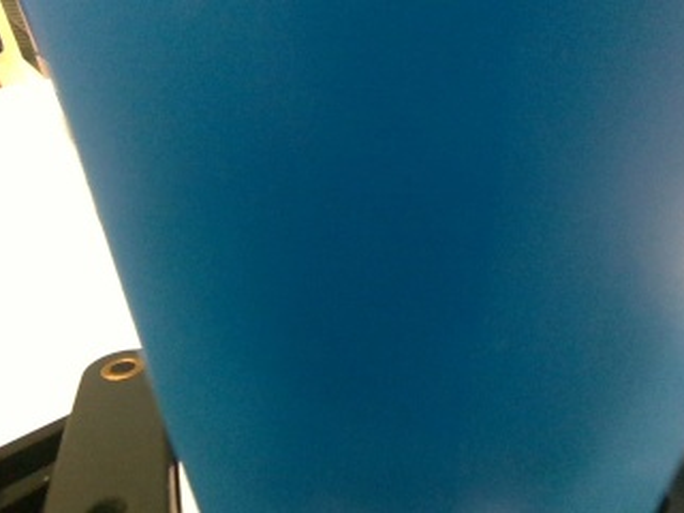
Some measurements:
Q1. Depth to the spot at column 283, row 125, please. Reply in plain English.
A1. The camera is 3.4 cm from the spot at column 283, row 125.

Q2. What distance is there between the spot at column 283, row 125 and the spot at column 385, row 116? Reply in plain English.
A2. Roughly 0.7 cm.

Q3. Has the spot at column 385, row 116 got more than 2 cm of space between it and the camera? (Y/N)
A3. Y

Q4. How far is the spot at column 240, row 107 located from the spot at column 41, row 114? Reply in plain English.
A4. They're about 45.2 cm apart.

